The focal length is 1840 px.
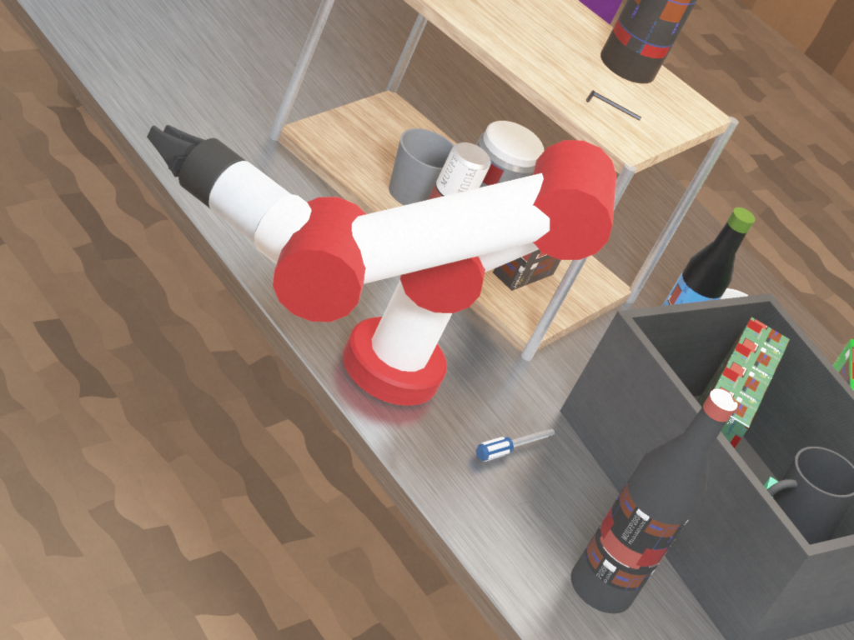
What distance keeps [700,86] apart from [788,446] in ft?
7.247

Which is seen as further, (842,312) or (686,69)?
(686,69)

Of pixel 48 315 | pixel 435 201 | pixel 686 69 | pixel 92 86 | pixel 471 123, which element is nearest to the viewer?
pixel 435 201

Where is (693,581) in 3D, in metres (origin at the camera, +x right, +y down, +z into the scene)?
(0.304, 0.298, 2.101)

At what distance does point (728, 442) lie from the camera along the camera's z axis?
2051 mm

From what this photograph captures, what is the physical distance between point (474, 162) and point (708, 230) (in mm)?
529

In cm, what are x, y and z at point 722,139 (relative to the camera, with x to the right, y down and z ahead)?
(37.3, -22.8, 232.5)

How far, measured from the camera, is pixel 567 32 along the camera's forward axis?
91.60 inches

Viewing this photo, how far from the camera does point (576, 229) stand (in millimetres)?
1986

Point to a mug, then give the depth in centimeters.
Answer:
[816, 492], 205.4 centimeters

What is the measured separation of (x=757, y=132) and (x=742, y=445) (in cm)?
208.9

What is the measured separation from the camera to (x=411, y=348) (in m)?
2.132

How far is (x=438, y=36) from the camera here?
2.843 m

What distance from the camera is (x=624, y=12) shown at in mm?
2266

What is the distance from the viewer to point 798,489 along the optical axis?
206.9cm

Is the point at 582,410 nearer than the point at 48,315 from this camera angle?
Yes

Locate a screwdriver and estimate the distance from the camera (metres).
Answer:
(506, 445), 2.147 metres

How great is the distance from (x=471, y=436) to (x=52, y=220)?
1.230 meters

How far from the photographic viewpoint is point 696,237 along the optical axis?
268.4 cm
